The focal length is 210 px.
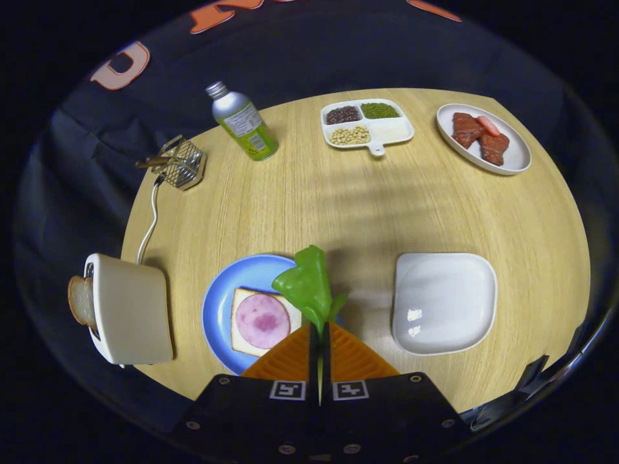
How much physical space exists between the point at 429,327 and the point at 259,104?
694 mm

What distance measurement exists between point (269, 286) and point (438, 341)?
0.773 feet

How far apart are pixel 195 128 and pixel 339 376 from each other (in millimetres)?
957

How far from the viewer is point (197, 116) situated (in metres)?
0.605

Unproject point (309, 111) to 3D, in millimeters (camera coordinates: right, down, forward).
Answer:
(-5, -313, 405)

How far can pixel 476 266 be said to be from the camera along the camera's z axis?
0.202 m

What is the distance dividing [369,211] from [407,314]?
16.5 centimetres

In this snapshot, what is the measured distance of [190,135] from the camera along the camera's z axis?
71.4cm

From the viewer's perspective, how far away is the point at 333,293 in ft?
0.838

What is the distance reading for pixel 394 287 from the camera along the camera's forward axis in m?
0.237

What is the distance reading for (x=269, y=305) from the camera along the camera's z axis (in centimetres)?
24.8

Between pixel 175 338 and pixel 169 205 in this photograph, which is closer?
pixel 175 338

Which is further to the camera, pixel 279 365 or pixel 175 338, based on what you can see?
pixel 175 338

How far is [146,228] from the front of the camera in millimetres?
438

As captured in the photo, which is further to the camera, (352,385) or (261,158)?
(261,158)

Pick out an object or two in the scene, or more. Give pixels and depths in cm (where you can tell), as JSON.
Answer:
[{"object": "bottle", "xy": [242, 122], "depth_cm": 27.4}, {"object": "leafy greens", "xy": [307, 283]}, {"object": "table", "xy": [354, 200], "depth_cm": 29.4}, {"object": "wire basket", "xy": [181, 162]}, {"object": "toaster", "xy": [129, 308]}, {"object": "meat plate", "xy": [483, 138], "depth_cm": 24.8}]

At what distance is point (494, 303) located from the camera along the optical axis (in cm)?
17.3

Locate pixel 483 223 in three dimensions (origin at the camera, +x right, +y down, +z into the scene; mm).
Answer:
(243, -17, 223)
